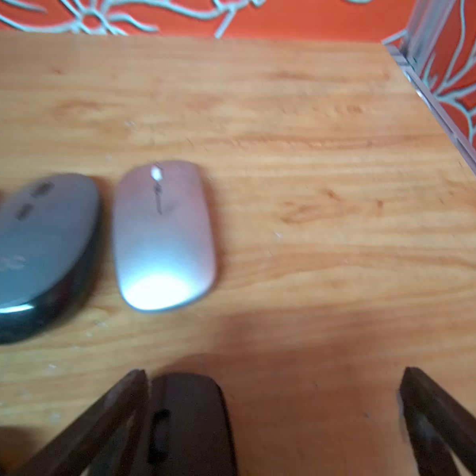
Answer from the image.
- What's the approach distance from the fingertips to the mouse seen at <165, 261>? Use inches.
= 2.5
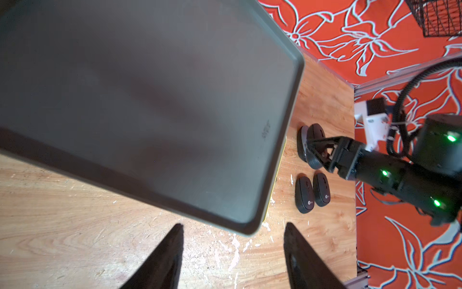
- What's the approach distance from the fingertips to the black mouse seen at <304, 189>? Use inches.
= 11.6
